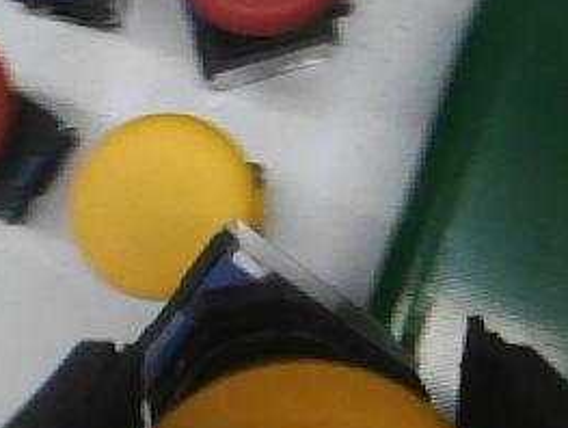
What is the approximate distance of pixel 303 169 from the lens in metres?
0.293

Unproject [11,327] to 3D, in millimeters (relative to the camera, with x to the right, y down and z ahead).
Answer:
(-73, 30, 288)

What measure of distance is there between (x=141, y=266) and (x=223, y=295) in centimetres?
7.7

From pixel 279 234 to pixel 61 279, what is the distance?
0.060 m

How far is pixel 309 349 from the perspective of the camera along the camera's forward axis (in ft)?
0.423

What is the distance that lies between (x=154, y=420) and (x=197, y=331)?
1.2 centimetres

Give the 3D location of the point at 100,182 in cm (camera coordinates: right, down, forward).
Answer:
(-3.7, -0.6, 21.6)

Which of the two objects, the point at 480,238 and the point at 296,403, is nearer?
the point at 296,403

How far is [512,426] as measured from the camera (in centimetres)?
10.9

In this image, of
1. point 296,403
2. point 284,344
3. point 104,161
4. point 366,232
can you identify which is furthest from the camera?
point 366,232

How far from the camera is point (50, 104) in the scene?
29.3 centimetres

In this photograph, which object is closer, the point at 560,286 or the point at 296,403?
the point at 296,403

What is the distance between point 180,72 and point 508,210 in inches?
4.41

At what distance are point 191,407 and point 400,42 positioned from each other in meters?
0.208

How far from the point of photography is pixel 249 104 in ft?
0.965

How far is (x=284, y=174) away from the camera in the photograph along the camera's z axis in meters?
0.293

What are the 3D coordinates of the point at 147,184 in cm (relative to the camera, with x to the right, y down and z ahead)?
(-2.8, -0.6, 21.6)

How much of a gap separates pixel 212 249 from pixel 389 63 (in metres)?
0.161

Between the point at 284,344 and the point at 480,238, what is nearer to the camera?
the point at 284,344

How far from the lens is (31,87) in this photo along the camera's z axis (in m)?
0.294

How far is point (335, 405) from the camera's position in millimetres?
101

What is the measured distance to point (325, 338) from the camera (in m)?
0.132

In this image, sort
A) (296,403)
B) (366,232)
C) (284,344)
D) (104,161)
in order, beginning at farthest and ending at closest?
1. (366,232)
2. (104,161)
3. (284,344)
4. (296,403)
